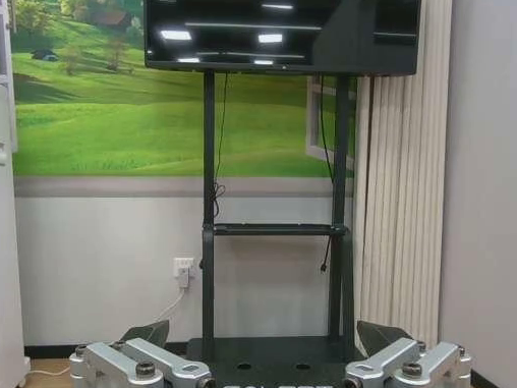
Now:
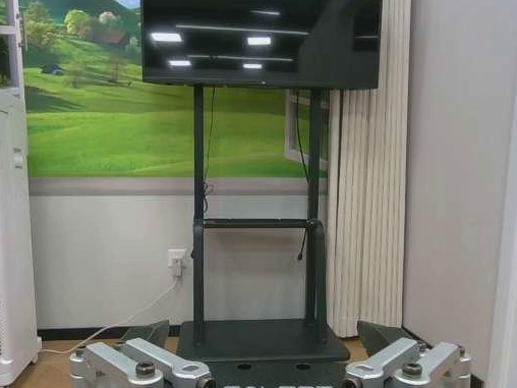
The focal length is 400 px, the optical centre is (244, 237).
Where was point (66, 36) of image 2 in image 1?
[60, 16]
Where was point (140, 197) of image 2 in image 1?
[143, 198]
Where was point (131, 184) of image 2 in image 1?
[133, 185]
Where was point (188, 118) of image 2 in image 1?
[197, 110]
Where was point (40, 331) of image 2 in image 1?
[28, 349]
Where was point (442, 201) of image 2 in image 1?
[491, 204]
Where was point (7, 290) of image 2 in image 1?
out of view
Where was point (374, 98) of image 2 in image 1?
[409, 86]
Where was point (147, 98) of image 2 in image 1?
[150, 87]
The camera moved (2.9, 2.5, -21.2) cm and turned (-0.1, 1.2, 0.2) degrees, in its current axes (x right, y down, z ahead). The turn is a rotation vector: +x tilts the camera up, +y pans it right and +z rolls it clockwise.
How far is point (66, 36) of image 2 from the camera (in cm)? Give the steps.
In image 1: (60, 16)
Lens distortion: small
Without the rotation = (60, 16) rotated by (0.1, -1.2, -0.2) degrees = (49, 14)
Parallax in y = 14 − 36 = -22 px
Pixels from centre = 14 − 237 = -223 px
Depth = (focal length × move down − pixels from centre × move ahead) ÷ parallax = (400 × 2.5 − (-223) × (-21.2)) ÷ (-22) = (1000 − 4727.6) ÷ (-22) = -3727.6 ÷ (-22) = 169.4 cm
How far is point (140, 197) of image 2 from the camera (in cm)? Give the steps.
In image 1: (143, 198)
Lens distortion: small
Without the rotation = (143, 198) rotated by (0.1, -1.2, -0.2) degrees = (134, 197)
Parallax in x = 134 − 140 = -6 px, too small to triangulate
Depth ≈ 181.8 cm
